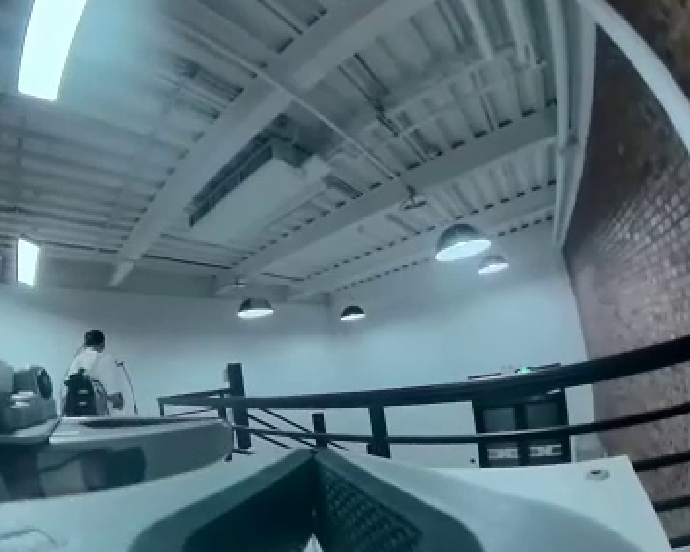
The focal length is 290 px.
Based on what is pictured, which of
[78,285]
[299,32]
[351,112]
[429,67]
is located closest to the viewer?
[299,32]

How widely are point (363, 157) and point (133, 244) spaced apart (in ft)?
9.244

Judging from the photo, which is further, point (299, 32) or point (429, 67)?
point (429, 67)

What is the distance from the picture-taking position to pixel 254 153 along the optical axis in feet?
7.680

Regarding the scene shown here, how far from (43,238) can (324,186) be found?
3.474 meters

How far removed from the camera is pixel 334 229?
146.06 inches

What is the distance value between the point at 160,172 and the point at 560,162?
378.0 centimetres

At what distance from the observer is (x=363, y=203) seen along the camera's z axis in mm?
3500

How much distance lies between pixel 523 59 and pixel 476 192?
264.7 cm

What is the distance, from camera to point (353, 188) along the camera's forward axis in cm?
340.6

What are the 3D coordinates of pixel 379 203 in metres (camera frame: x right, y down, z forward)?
(0.399, -0.834, 3.387)

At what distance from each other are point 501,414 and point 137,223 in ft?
23.851

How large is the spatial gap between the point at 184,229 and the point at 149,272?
4.990 feet

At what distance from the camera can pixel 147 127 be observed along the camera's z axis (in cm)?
183.6

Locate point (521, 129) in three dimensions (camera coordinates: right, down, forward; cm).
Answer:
(171.4, -142.0, 253.8)

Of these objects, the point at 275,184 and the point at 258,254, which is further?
the point at 258,254

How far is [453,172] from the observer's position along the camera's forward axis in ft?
9.552

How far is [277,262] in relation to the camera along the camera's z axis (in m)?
4.302

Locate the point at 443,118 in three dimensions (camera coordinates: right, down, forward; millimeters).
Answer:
(904, -1430, 2492)

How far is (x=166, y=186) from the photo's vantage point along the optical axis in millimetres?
2453

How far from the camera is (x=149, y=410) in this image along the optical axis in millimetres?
3478

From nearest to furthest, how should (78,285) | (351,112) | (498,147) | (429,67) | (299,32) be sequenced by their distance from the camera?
(299,32), (429,67), (351,112), (498,147), (78,285)
